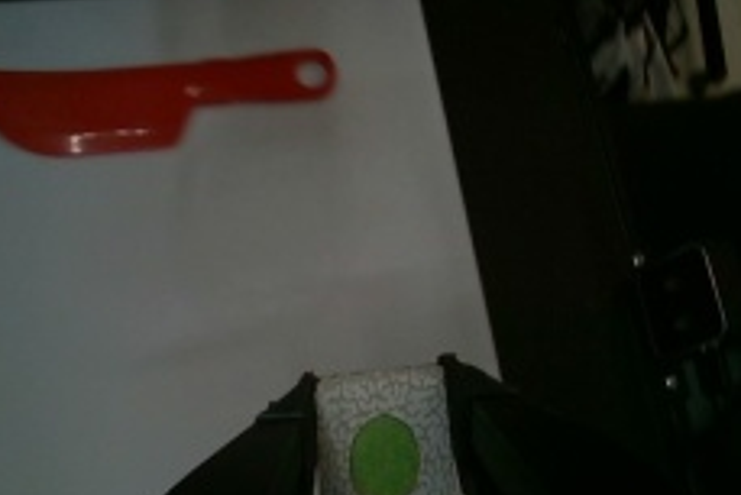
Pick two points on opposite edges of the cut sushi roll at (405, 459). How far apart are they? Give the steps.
True size ≈ 3.1 cm
Opposite edges: (323, 467), (452, 455)
Size in the image = √((452 - 323)² + (467 - 455)²) = 130 px
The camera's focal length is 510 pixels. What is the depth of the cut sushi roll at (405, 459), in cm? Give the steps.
Depth = focal length · true size / size in the image = 510 · 3.1 / 130 = 12.2 cm
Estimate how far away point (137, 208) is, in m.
0.264
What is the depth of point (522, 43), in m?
0.324
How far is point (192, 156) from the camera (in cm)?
27.4
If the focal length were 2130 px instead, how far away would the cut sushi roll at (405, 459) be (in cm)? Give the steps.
Depth = focal length · true size / size in the image = 2130 · 3.1 / 130 = 50.8 cm
